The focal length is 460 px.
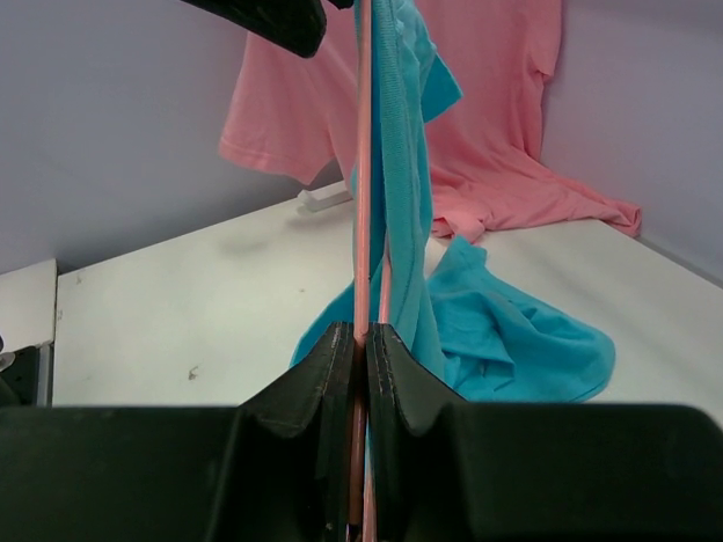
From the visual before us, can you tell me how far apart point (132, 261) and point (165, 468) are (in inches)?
27.39

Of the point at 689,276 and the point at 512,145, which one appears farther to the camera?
the point at 512,145

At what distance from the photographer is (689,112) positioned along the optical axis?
1.686 feet

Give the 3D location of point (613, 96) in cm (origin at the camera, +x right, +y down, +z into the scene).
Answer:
(33.0, -22.8, 59.1)

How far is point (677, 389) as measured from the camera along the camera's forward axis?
0.415 meters

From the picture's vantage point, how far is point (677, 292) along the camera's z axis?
20.11 inches

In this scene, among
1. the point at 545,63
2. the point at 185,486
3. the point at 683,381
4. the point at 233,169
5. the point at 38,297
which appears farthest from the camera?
the point at 233,169

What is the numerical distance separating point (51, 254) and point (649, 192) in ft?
2.746

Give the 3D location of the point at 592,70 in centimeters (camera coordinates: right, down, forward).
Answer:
(30.9, -26.9, 60.4)

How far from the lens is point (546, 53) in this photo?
0.635 m

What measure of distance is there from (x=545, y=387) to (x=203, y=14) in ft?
1.963

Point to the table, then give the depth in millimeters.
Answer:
(642,306), 500 millimeters

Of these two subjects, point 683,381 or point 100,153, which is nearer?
point 683,381

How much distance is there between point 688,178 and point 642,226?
9.3cm

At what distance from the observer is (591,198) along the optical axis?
656 millimetres

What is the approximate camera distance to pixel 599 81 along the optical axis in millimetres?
600

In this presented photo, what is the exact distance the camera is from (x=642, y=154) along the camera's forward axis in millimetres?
584

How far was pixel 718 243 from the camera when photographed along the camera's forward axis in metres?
0.539
